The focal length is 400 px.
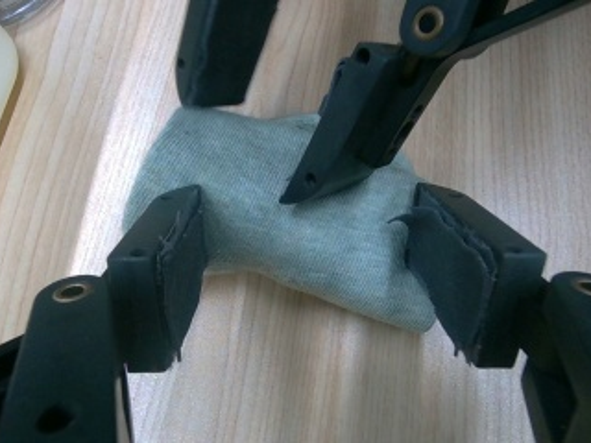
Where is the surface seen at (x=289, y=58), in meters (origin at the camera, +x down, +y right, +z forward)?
(-0.059, -0.002, 0.146)

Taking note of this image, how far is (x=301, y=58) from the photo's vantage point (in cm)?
14.5

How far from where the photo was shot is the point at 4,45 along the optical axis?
14.5cm

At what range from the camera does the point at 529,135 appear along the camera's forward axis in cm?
12.9

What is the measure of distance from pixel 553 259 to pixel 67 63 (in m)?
0.186

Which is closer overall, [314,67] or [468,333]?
[468,333]

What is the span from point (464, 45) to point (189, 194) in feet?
0.199

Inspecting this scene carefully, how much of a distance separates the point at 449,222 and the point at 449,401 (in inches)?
2.18

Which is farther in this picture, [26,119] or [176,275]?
[26,119]

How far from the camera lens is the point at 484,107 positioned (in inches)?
5.23

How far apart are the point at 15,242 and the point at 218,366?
85 mm

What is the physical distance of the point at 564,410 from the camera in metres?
0.063

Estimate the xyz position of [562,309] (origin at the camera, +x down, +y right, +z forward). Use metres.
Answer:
(0.014, 0.041, 0.063)

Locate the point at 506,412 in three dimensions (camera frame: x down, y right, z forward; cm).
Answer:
(5.0, 5.5, 10.6)

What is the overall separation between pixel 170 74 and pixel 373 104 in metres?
0.096

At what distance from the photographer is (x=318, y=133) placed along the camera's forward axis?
83 mm

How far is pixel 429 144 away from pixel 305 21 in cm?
6.7

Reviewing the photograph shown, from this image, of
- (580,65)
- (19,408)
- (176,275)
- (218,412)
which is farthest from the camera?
(580,65)

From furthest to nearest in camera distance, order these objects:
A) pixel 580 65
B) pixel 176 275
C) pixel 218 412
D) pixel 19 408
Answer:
pixel 580 65 > pixel 218 412 > pixel 176 275 > pixel 19 408

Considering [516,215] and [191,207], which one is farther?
[516,215]

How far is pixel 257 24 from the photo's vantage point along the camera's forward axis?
0.106m

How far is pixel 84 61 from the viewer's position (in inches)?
6.14

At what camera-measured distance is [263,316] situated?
0.119 metres
